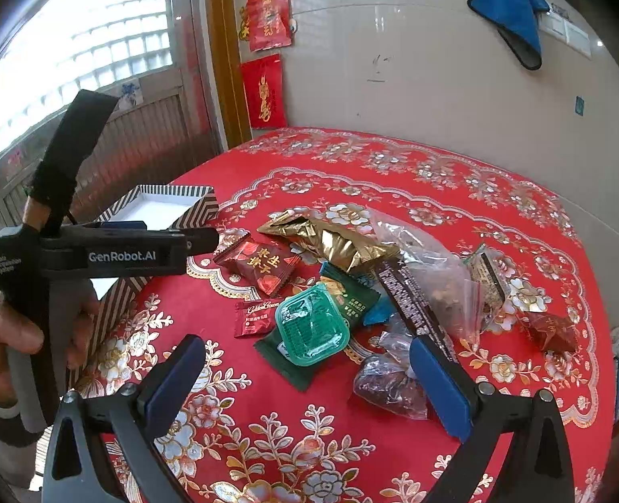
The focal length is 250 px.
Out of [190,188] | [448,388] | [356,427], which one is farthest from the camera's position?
[190,188]

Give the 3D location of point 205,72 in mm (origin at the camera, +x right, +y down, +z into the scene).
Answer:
(-331, -586, 591)

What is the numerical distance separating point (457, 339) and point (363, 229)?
0.168 metres

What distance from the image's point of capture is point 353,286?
0.195 meters

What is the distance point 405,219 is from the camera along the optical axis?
0.304 metres

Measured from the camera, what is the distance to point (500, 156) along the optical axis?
44.9 centimetres

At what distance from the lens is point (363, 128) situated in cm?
61.7

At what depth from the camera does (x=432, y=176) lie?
399 millimetres

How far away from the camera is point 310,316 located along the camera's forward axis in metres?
0.166

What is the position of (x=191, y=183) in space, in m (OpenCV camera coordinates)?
(-0.236, -0.139, 0.443)

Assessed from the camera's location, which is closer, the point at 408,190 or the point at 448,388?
the point at 448,388

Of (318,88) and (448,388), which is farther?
(318,88)

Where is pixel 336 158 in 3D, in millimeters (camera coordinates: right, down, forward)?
(55, -185, 466)

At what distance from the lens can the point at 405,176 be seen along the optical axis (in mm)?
403

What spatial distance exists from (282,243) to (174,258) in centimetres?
18.1

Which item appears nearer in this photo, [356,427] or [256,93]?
[356,427]

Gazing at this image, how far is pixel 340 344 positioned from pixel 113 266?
0.136 meters

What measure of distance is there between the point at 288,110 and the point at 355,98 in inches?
8.91

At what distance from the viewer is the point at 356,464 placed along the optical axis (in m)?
0.113

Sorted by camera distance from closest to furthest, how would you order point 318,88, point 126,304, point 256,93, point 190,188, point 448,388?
point 448,388
point 126,304
point 190,188
point 318,88
point 256,93

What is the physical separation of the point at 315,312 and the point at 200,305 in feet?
0.407

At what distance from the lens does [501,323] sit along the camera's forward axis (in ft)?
0.580

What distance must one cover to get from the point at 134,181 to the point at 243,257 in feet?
1.892
